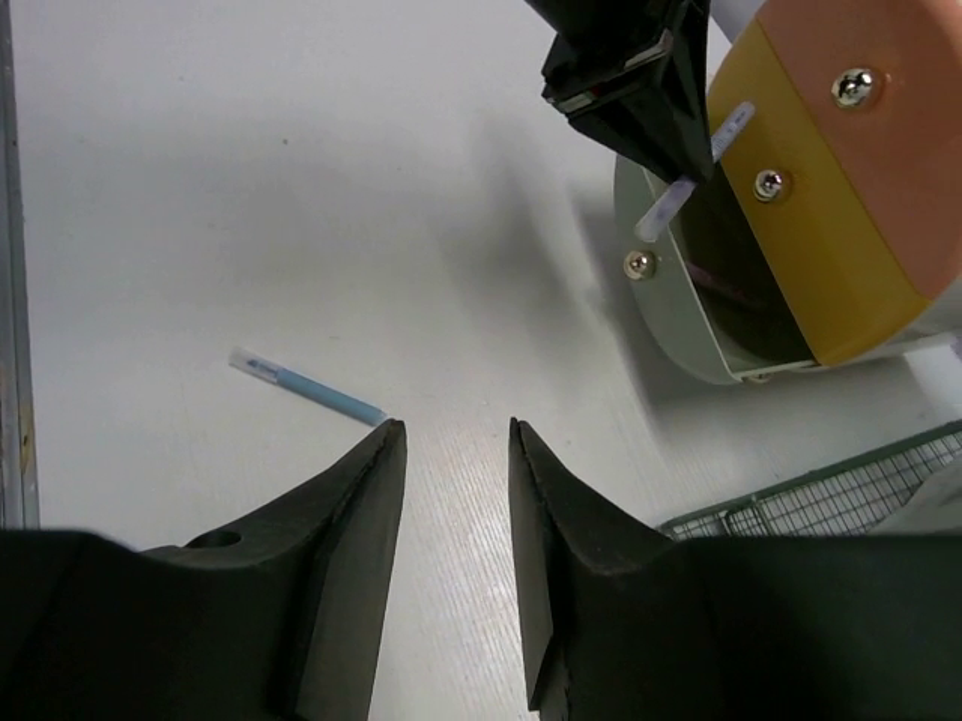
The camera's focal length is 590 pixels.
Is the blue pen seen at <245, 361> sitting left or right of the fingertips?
Left

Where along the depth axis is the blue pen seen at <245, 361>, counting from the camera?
42.2 centimetres

